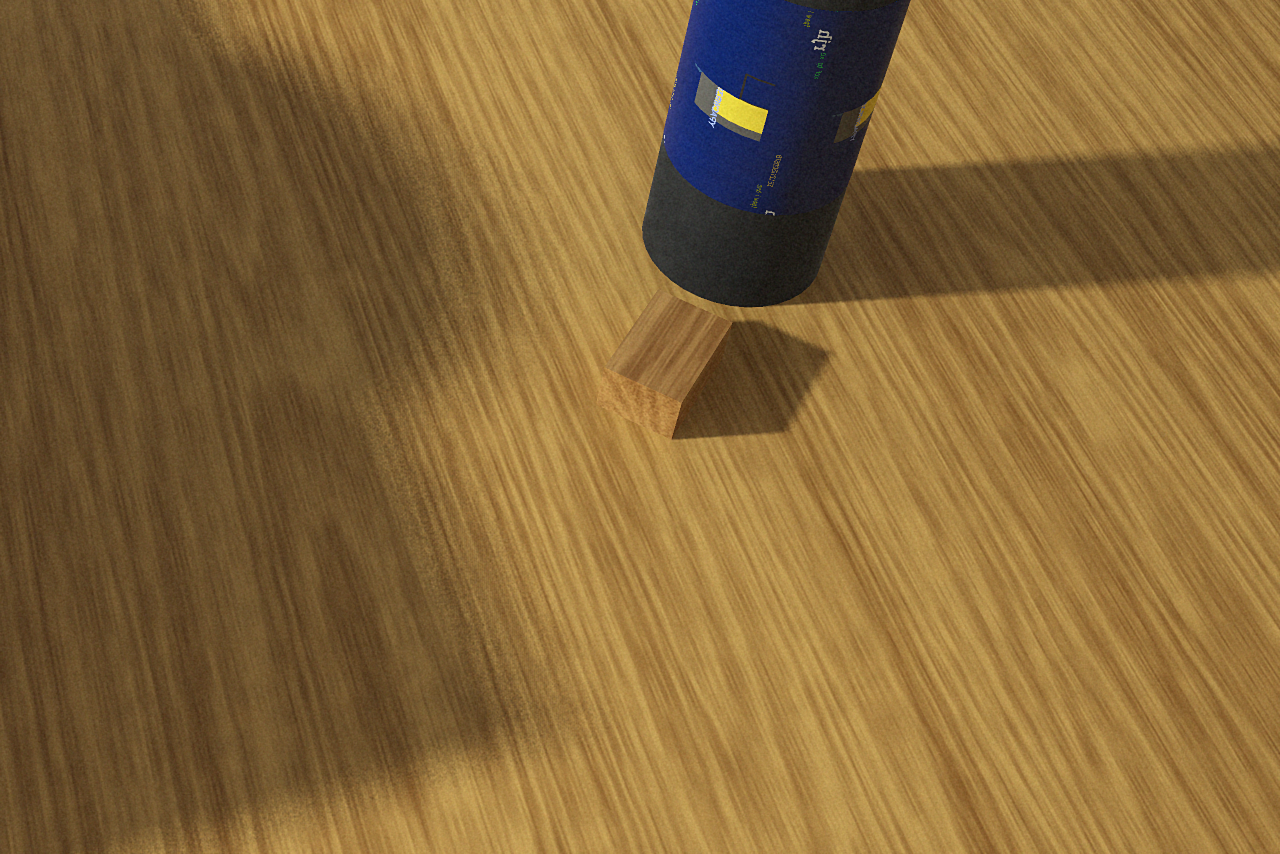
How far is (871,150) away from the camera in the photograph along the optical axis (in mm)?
637

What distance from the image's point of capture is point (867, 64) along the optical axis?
0.510m

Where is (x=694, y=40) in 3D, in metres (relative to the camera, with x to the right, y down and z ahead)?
(0.016, -0.111, 0.522)

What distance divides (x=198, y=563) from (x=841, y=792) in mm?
178

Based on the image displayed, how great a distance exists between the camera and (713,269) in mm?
564

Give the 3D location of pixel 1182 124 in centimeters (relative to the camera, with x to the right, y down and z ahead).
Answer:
(20.3, -11.3, 67.8)

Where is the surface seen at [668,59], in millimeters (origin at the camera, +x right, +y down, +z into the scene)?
(10, -132, 651)

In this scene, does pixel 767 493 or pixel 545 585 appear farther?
pixel 767 493

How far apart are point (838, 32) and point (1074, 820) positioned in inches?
8.64

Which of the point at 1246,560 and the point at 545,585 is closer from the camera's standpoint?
the point at 545,585

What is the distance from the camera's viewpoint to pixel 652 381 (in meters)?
0.524

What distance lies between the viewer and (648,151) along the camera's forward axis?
616 millimetres

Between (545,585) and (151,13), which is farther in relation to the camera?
(151,13)

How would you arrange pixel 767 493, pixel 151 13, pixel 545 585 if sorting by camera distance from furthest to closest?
pixel 151 13
pixel 767 493
pixel 545 585

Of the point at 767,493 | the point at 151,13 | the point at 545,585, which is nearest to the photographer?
the point at 545,585

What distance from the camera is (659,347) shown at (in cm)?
53.4

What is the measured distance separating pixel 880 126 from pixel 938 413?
0.444 ft

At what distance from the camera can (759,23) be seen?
49.7cm

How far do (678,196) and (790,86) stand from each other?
0.201 ft

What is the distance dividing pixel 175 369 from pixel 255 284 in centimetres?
4.1

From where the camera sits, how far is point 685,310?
0.546 metres

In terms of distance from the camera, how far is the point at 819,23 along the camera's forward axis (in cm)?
49.2

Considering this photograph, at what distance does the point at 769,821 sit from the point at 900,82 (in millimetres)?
314
